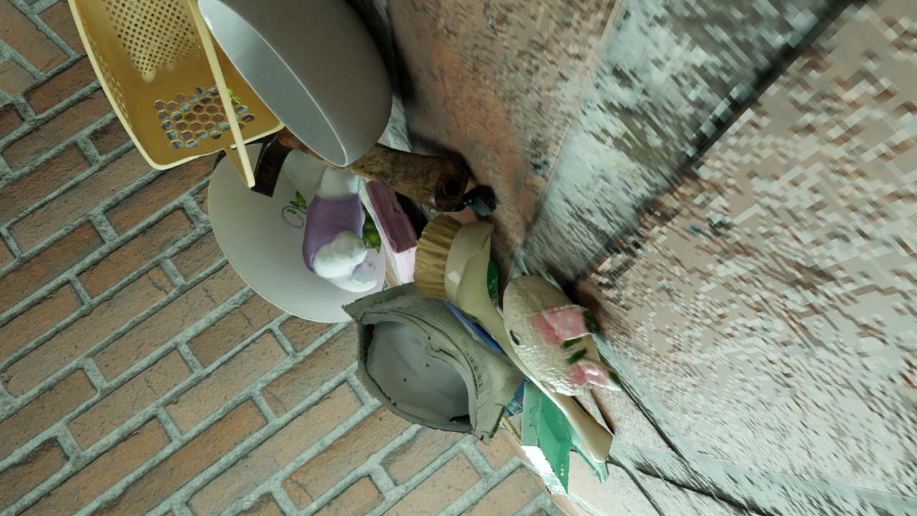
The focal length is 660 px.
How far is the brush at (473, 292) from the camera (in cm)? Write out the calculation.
Edge pixels: (417, 245), (611, 433)
Physical size parallel to the image plane: about 20.8 cm
Apparent size = sqrt((611 - 417)^2 + (433 - 245)^2) = 270 px
Depth = focal length * physical size / apparent size = 660 * 20.8 / 270 = 50.8 cm
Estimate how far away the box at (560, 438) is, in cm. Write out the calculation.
Edge pixels: (523, 386), (603, 482)
Physical size parallel to the image plane: about 13.0 cm
Apparent size = sqrt((603 - 523)^2 + (482 - 386)^2) = 125 px
Depth = focal length * physical size / apparent size = 660 * 13.0 / 125 = 68.6 cm
